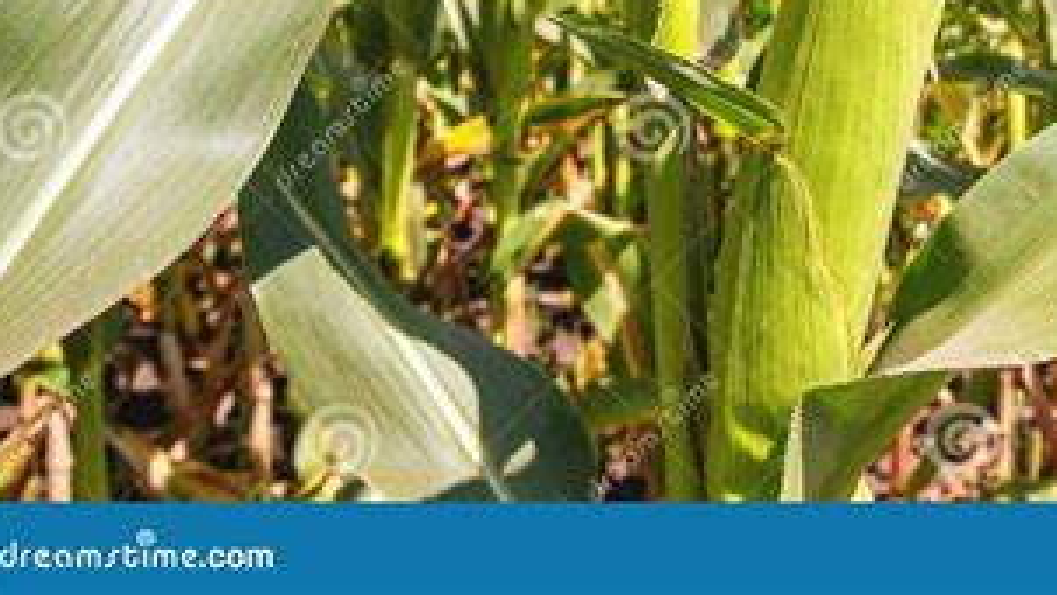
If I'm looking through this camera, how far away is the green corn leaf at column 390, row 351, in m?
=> 0.778 metres
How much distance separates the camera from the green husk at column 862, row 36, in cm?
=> 70.7 centimetres
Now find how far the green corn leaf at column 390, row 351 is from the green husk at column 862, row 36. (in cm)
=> 19.1 centimetres
